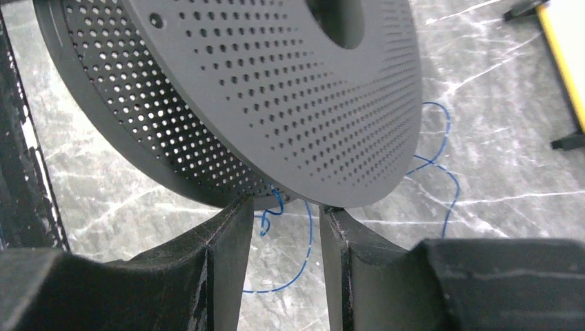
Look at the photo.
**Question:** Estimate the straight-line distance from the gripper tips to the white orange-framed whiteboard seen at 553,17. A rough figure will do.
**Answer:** 0.35 metres

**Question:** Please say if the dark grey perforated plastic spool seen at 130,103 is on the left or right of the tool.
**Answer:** left

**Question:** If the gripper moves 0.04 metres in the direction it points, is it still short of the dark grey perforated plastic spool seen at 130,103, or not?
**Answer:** no

